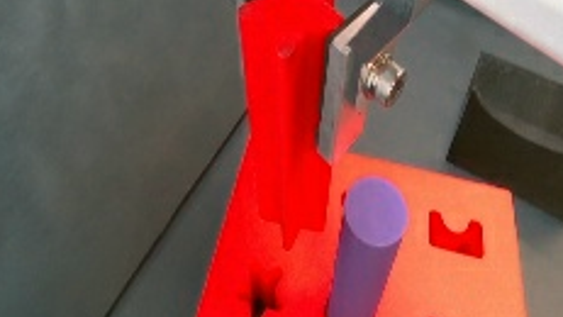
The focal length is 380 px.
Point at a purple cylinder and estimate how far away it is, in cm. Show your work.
Pixel: (374, 223)
Edges: (338, 256), (391, 265)
Apparent span = √((391 − 338)² + (265 − 256)²) = 54 px
Actual span ≈ 2.8 cm
Distance = focal length × actual span ÷ apparent span = 380 × 2.8 ÷ 54 = 19.7 cm
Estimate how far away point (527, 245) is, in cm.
35.1
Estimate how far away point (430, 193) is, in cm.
32.0
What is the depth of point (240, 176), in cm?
33.5
